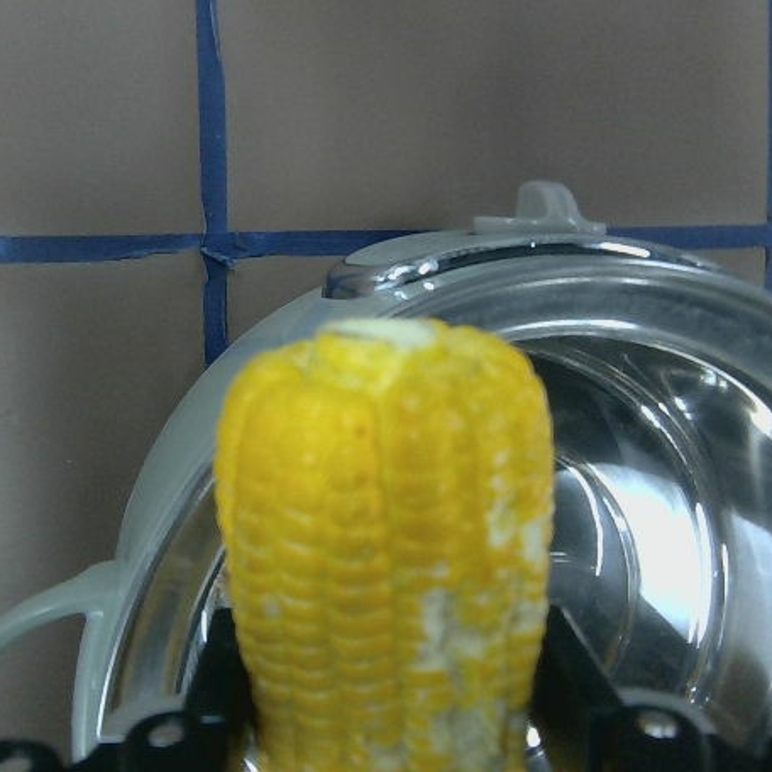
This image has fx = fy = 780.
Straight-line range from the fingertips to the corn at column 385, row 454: 6 cm.
